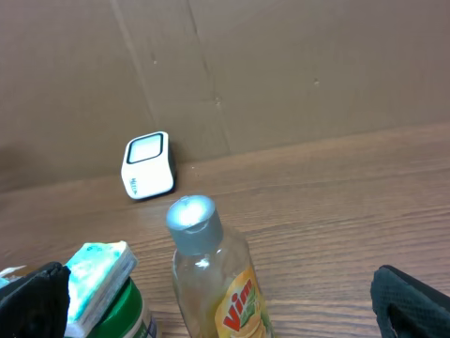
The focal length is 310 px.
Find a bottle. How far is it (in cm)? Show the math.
Position in the image: (216, 285)
Edges: (174, 283), (250, 260)
Span in pixels = √((250 − 174)² + (283 − 260)²) = 79 px
Real span ≈ 5.1 cm
Depth = focal length × real span / span in pixels = 310 × 5.1 / 79 = 20.0 cm
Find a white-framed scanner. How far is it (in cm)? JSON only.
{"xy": [149, 163], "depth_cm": 54.9}
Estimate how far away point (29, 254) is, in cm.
50.5
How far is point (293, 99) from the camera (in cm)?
57.8
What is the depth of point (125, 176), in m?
0.549
